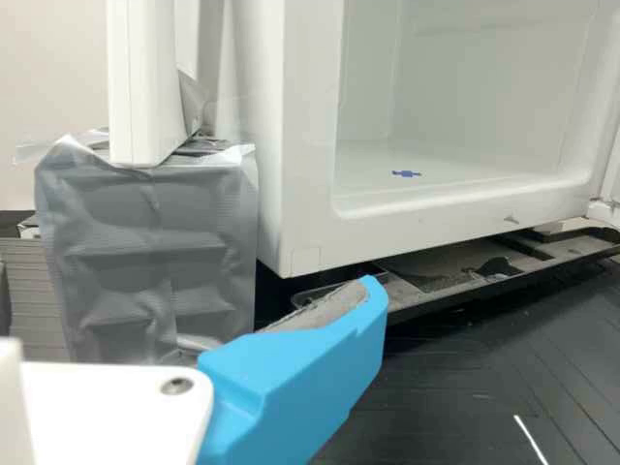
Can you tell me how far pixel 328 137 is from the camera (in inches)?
9.13

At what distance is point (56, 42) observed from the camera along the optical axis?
53.9cm

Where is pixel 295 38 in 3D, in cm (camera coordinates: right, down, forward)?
(-0.9, -9.4, 20.6)

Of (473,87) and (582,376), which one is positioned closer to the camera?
(582,376)

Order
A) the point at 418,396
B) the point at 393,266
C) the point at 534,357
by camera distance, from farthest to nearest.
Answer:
the point at 393,266
the point at 534,357
the point at 418,396

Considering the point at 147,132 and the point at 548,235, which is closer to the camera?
the point at 147,132

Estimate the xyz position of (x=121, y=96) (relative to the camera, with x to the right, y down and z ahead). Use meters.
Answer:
(-0.085, -0.060, 0.188)

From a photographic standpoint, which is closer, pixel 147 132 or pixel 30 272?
pixel 147 132

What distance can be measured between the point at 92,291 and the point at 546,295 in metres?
0.297

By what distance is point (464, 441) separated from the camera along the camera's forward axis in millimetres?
192

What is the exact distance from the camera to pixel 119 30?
0.185m

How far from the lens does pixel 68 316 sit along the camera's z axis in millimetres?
207

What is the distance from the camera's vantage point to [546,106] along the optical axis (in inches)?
14.90

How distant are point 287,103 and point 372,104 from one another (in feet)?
1.062

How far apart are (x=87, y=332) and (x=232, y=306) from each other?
0.231 feet

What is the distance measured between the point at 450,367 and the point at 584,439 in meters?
0.066

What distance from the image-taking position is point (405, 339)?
0.260 metres

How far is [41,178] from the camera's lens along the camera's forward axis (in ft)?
0.609

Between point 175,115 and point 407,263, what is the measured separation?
18.4 cm

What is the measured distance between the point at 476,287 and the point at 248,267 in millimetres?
153

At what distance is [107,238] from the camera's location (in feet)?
0.651

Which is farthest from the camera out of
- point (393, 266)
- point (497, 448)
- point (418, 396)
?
point (393, 266)

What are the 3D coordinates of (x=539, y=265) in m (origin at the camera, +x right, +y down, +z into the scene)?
(0.166, 0.025, 0.314)
